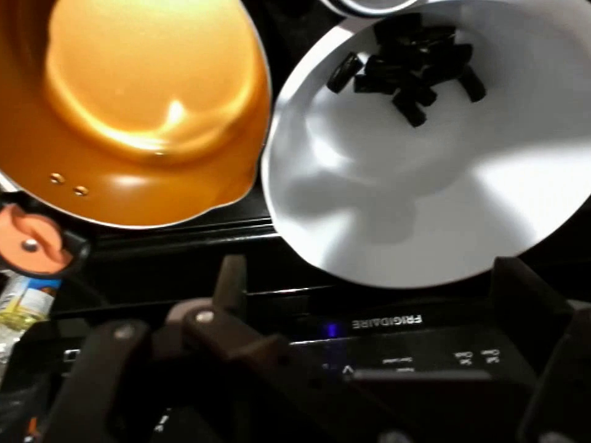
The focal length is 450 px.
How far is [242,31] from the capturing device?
0.415 meters

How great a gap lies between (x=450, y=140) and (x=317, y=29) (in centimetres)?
18.2

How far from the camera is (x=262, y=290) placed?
0.501m

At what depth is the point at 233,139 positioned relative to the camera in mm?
462

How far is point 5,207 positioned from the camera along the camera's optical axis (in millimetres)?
336

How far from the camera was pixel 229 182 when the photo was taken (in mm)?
396

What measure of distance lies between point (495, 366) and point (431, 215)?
16.6 centimetres

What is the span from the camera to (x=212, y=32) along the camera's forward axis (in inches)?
16.31

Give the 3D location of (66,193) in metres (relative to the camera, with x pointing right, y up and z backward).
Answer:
(-0.189, 0.023, -0.367)

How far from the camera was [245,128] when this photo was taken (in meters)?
0.446

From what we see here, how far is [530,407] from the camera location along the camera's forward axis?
7.9cm

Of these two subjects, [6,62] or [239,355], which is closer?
[239,355]

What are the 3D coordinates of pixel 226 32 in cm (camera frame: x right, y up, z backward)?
(-6.3, 17.5, -41.5)

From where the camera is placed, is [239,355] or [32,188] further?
[32,188]

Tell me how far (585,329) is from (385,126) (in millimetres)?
390

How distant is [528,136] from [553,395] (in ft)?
1.332

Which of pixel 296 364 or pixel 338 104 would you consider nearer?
pixel 296 364

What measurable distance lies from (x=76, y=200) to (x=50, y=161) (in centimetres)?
4.7

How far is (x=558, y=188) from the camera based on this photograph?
16.50 inches

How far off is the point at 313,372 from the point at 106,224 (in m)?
0.309

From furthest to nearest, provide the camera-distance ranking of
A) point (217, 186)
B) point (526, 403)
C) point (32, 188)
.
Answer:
1. point (217, 186)
2. point (32, 188)
3. point (526, 403)

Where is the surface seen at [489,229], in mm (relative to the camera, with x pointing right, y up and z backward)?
(196, -8, -464)

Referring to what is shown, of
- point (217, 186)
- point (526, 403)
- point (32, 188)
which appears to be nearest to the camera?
point (526, 403)
